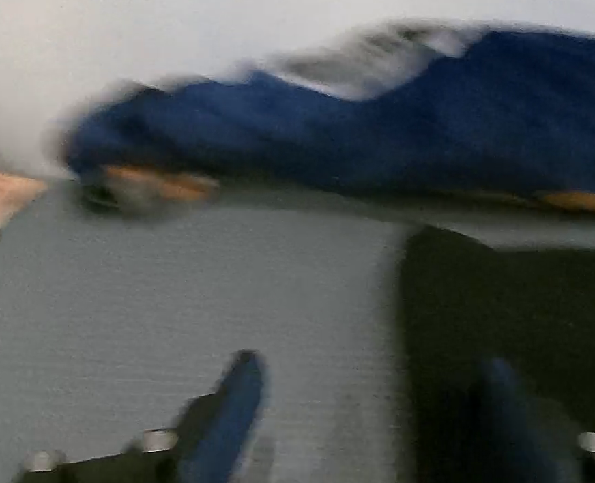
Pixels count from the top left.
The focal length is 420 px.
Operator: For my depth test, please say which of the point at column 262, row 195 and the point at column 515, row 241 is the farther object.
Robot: point at column 262, row 195
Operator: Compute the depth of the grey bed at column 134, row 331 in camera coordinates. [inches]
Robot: 9.0
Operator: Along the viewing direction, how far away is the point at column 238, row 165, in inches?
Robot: 10.0
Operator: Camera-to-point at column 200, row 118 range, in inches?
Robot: 10.1
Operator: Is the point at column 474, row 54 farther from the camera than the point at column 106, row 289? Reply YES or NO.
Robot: NO
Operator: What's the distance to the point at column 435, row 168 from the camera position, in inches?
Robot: 8.5
